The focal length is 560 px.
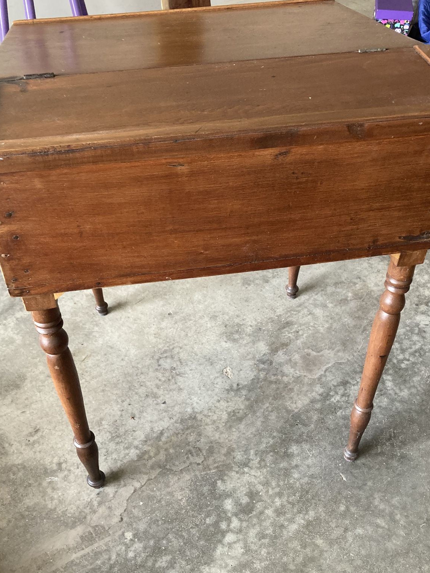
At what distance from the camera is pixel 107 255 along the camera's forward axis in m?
0.98

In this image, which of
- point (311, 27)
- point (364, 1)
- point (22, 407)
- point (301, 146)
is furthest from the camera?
point (364, 1)

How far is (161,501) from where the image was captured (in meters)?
1.39

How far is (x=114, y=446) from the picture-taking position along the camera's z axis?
1.52m

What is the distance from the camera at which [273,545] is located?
50.9 inches

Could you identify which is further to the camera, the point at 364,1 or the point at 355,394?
the point at 364,1

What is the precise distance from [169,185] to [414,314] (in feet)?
4.05

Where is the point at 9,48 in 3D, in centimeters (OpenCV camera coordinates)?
(-48, -55, 131)

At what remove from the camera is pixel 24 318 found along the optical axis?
75.1 inches

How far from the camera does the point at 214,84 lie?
108 cm

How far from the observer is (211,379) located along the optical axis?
1.68 meters

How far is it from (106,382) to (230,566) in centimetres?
66

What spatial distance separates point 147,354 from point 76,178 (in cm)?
96

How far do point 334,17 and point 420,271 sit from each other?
0.99 meters

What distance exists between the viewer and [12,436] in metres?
1.55

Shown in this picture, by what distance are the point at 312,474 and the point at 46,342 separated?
76 centimetres

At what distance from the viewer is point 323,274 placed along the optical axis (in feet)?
6.77

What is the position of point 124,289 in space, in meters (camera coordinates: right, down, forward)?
(-0.33, 0.01, 2.05)

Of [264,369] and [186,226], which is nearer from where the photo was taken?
[186,226]

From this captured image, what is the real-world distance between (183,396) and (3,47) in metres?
1.02

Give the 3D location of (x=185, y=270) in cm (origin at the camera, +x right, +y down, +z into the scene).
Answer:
(-5, -3, 103)

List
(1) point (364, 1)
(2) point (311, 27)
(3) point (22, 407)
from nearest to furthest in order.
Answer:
1. (2) point (311, 27)
2. (3) point (22, 407)
3. (1) point (364, 1)

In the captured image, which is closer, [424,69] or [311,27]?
[424,69]
